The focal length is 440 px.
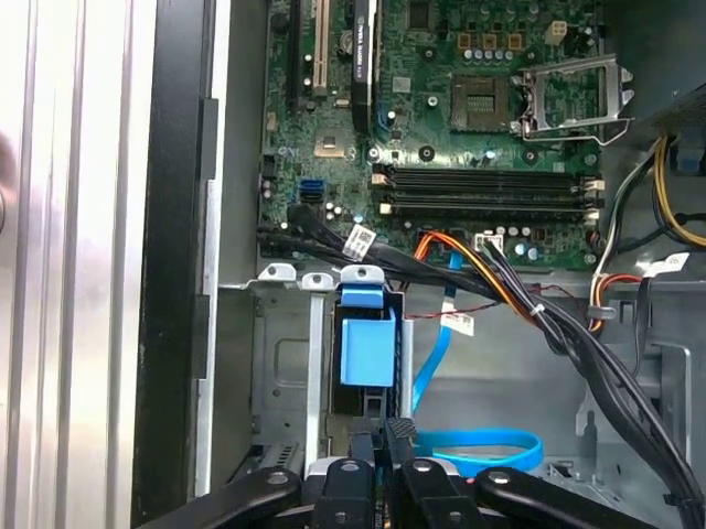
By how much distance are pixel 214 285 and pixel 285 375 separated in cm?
17.7

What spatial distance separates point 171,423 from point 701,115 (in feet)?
1.102

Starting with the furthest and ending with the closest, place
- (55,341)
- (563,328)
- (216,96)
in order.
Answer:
(55,341), (563,328), (216,96)

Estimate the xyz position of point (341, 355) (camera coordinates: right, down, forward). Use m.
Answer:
(-0.004, 0.034, 0.173)

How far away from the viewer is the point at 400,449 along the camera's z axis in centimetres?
13.3

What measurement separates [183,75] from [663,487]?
0.906ft

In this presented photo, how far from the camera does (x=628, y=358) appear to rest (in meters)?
0.250

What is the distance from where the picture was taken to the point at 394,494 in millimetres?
116

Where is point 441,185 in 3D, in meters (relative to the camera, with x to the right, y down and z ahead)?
(0.064, -0.059, 0.308)

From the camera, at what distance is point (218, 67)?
0.170 m

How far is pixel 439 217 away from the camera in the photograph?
31.0 centimetres

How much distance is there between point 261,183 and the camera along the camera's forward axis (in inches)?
12.20

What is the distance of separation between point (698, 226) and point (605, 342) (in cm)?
12.8

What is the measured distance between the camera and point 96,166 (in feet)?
1.135

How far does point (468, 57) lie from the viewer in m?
0.313

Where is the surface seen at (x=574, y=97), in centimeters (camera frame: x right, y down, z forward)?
(16.2, -12.5, 31.4)

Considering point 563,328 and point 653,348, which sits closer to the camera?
point 563,328

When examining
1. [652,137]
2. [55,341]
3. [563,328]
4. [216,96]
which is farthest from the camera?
[55,341]

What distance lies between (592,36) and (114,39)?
37.0 cm

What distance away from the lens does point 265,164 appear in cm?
31.1

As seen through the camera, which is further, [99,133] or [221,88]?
[99,133]

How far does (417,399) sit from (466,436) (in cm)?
5.3

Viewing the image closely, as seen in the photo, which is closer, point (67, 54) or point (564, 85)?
point (564, 85)
